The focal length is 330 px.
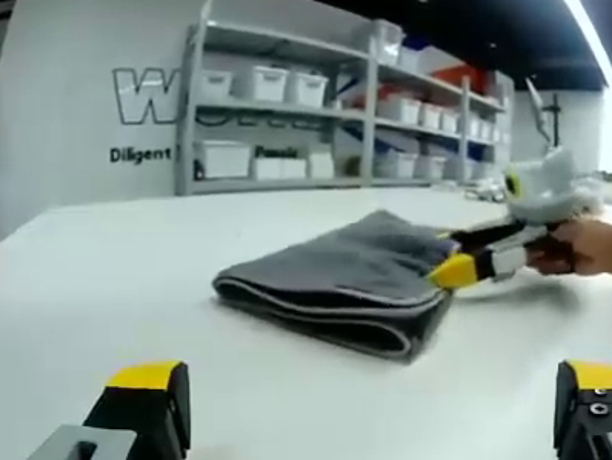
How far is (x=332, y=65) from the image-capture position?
2.922 meters

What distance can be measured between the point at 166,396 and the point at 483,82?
19.129ft

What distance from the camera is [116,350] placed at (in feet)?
0.636

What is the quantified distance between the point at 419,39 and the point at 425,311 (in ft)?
15.014

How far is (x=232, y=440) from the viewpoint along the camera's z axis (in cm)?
13.0

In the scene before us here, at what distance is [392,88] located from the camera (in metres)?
3.632

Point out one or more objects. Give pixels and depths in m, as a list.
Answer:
- white worktop (331, 439): 0.133 m

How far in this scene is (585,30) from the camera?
199.8 centimetres

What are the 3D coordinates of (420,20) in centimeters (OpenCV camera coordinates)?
(132.8, -265.7, 330.5)

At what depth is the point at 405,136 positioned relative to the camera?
12.709ft

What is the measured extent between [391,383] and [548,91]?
680.3 cm

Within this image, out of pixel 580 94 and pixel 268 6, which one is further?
pixel 580 94

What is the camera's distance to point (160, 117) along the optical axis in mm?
2432

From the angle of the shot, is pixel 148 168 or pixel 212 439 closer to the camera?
pixel 212 439

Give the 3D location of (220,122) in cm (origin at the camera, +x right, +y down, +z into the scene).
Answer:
(-78.0, -93.0, 270.5)

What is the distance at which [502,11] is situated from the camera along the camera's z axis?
270.5cm

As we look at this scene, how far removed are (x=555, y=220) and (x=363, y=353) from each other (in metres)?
0.232

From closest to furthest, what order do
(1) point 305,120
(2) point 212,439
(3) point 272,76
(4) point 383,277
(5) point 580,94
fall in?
(2) point 212,439
(4) point 383,277
(3) point 272,76
(1) point 305,120
(5) point 580,94
